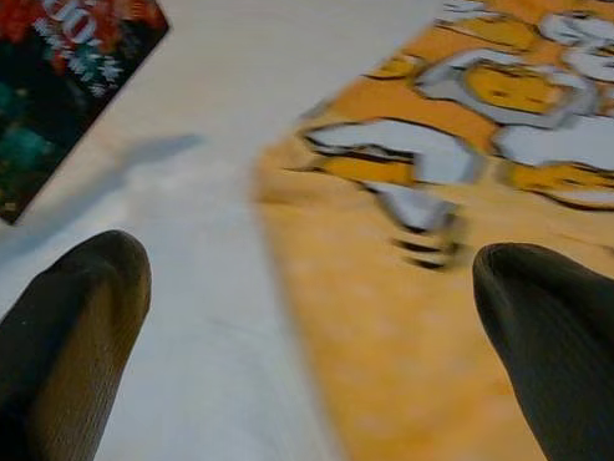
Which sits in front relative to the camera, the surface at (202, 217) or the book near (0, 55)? the book near (0, 55)
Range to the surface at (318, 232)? 32.4 cm
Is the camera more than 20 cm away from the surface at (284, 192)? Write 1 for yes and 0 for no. 1
